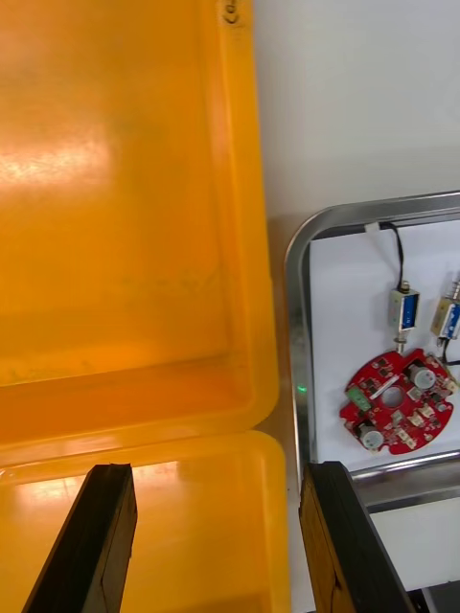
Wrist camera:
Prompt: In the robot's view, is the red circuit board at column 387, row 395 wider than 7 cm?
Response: Yes

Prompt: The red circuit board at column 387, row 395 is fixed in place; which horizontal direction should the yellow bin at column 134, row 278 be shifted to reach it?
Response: Right

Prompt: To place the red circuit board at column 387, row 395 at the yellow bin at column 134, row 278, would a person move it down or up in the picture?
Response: Up

